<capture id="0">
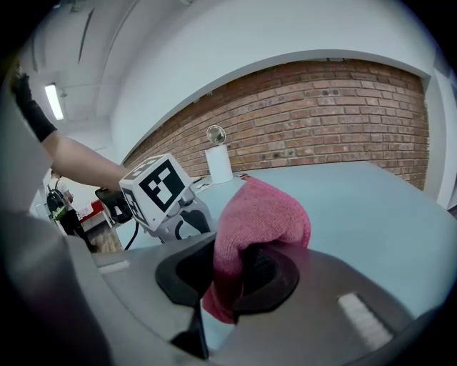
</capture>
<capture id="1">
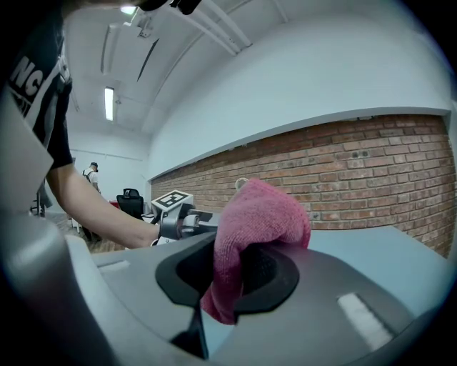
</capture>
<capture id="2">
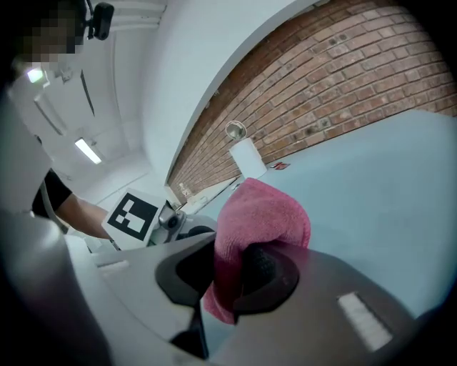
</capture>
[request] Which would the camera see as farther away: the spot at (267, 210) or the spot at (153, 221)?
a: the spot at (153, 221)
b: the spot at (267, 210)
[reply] a
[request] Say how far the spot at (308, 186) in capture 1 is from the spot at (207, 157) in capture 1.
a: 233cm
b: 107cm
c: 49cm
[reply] b
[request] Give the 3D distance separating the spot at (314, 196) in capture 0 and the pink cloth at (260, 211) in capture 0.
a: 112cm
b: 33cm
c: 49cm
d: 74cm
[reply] b
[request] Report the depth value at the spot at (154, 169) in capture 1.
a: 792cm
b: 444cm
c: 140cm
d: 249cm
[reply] d
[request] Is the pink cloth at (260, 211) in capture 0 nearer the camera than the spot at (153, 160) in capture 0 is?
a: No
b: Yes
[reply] b
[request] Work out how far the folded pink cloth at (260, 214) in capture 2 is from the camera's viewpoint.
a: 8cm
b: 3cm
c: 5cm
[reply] a
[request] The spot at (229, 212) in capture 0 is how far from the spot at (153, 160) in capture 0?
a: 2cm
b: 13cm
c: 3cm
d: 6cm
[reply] b
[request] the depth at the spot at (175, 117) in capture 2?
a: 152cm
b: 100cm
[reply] b
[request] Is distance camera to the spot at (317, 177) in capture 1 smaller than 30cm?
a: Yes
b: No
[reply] b
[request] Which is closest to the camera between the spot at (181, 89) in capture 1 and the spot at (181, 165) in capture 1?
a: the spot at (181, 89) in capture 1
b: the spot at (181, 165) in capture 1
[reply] b
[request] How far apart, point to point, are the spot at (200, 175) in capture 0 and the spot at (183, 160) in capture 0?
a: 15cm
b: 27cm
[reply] b
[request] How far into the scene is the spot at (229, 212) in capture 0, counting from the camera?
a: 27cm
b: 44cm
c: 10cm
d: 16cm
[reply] c
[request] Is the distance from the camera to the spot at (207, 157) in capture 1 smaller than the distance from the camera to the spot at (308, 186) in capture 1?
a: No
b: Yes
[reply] a
